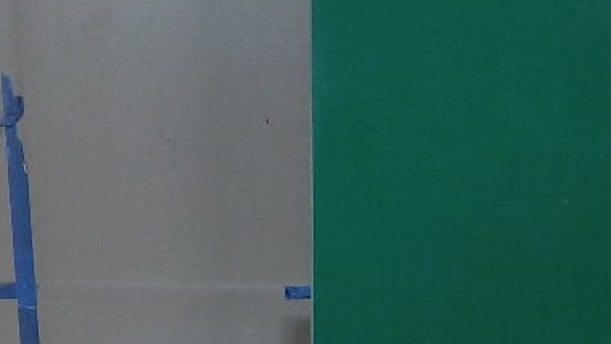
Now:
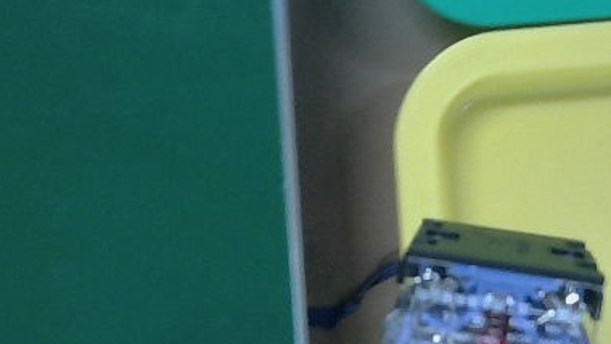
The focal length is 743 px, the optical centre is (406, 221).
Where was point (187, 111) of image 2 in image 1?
[594, 136]
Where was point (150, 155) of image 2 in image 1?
[566, 163]
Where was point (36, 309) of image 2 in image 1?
[472, 263]
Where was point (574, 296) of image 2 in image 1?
out of view
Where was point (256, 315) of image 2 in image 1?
out of view
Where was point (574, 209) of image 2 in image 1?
out of view
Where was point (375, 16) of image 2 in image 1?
out of view
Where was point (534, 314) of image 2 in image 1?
out of view
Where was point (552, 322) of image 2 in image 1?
out of view
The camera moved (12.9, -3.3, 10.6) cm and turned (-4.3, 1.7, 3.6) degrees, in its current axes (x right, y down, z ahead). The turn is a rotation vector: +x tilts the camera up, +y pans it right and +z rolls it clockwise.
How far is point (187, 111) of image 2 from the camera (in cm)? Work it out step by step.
Match in image 1: (594, 136)
Lens distortion: small
Without the rotation = (594, 136) rotated by (4.3, -1.7, -3.6) degrees = (565, 69)
Parallax in x = 565 − 187 = 378 px
Pixels from centre = 565 − 406 = 159 px
Depth = (focal length × move right − pixels from centre × move ahead) / parallax = (743 × 12.9 − 159 × 10.6) / 378 = (9584.7 − 1685.4) / 378 = 7899.3 / 378 = 20.9 cm
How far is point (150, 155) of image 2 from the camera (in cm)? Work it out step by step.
Match in image 1: (566, 163)
Lens distortion: small
Without the rotation = (566, 163) rotated by (4.3, -1.7, -3.6) degrees = (539, 98)
Parallax in x = 539 − 150 = 389 px
Pixels from centre = 539 − 406 = 133 px
Depth = (focal length × move right − pixels from centre × move ahead) / parallax = (743 × 12.9 − 133 × 10.6) / 389 = (9584.7 − 1409.8) / 389 = 8174.9 / 389 = 21.0 cm
